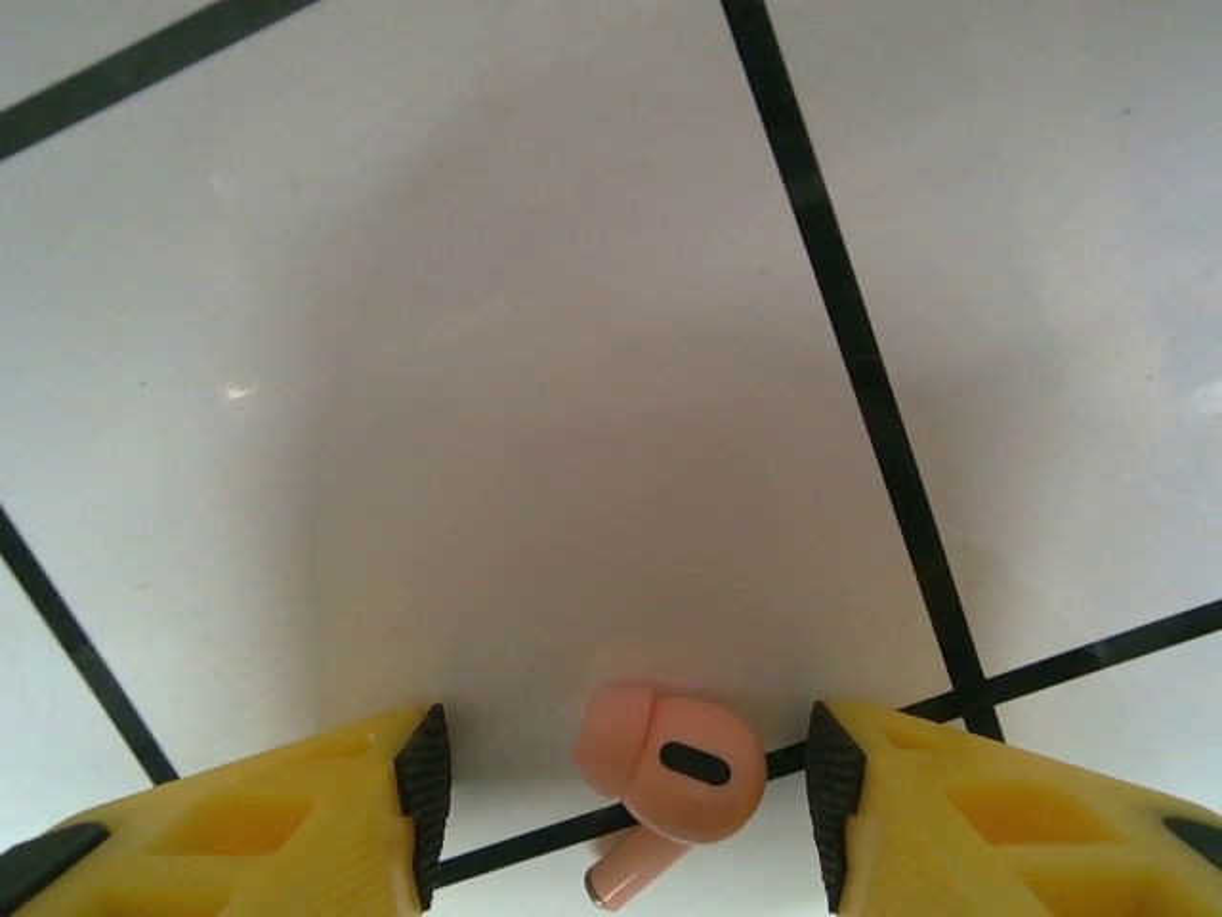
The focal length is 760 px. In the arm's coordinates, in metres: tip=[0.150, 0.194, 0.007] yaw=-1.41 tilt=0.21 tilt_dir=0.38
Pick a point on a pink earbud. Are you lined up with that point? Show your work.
Pink earbud: pixel (680, 759)
Going straight down, the gripper lands at: (627, 744)
Gap right in the picture ≈ 0.007 m
Gap up in the picture ≈ 0.003 m
Picture right, in the arm's axes = (cos(yaw), sin(yaw)) = (cos(-1.41), sin(-1.41)) = (0.160, -0.987)
Picture up, in the arm's axes = (-sin(yaw), cos(yaw)) = (0.987, 0.160)
Move = gap right × picture right + gap up × picture up = 0.007 × (0.160, -0.987) + 0.003 × (0.987, 0.160) = (0.004, -0.006) m
Goal = tip + move = (0.150, 0.194) + (0.004, -0.006) = (0.154, 0.188) m
Length of the move = √(0.004² + (-0.006)²) = 0.007 m
Lined up (within 0.02 m)? 0.007 < 0.02, so yes
